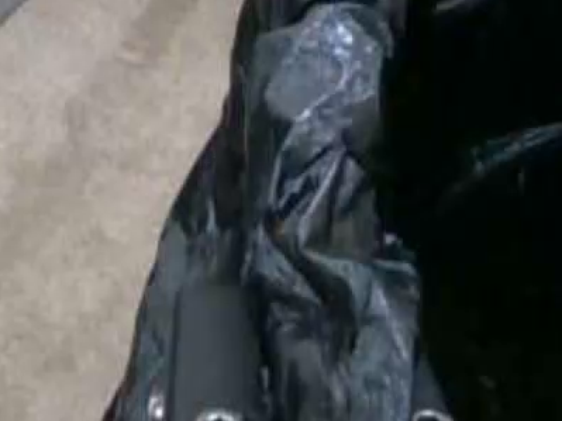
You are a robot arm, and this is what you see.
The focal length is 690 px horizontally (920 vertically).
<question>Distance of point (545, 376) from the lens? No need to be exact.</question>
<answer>24 centimeters.</answer>
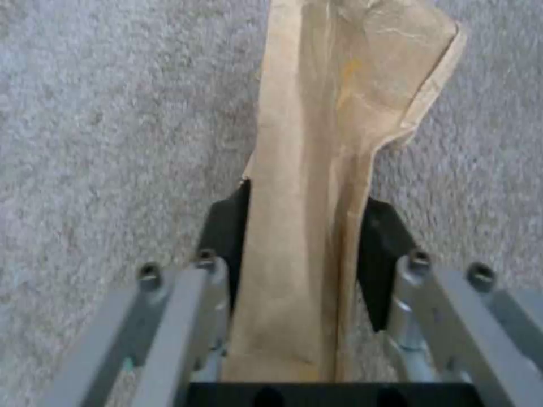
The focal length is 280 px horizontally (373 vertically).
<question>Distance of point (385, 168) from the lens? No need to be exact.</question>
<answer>15 centimeters.</answer>
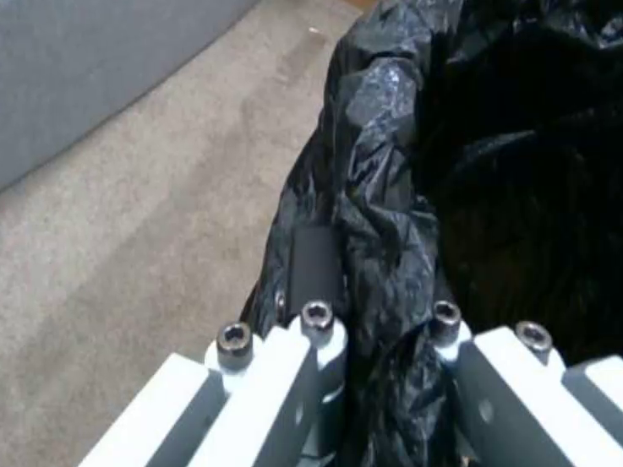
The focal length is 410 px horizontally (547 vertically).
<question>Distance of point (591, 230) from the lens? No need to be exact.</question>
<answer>21 centimeters.</answer>
